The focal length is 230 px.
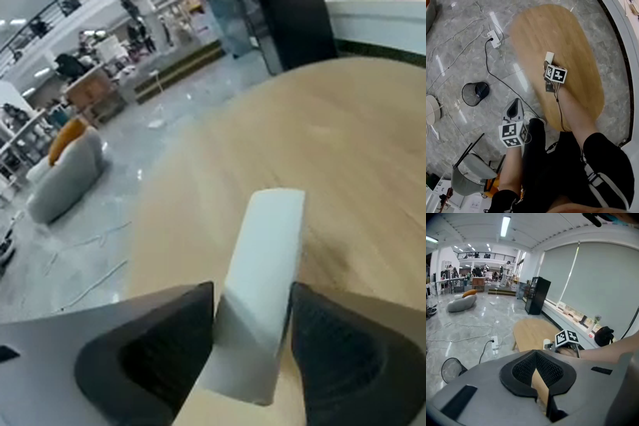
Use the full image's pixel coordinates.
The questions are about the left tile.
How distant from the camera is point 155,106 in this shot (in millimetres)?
2538

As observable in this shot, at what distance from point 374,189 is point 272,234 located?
0.445 ft

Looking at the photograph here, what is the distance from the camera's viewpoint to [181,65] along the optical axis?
9.480 feet

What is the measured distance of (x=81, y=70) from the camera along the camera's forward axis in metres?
3.454

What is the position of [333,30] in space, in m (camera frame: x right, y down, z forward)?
(0.837, -1.309, 1.216)

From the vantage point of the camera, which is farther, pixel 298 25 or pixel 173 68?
pixel 173 68

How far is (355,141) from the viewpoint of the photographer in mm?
219

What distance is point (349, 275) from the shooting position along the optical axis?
0.155 m

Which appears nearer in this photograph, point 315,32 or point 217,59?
point 315,32

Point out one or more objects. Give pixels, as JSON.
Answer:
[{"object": "block", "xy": [261, 286]}]

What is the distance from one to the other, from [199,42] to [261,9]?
8.691 ft

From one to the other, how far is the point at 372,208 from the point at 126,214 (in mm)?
1301

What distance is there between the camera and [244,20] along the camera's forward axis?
2036 mm

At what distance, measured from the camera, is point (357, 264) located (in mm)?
156

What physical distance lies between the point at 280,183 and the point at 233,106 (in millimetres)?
260

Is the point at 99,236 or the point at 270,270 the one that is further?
the point at 99,236

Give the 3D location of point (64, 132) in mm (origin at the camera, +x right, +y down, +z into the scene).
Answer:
(-1145, -562, 1605)

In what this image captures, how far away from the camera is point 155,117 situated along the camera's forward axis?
7.369 ft
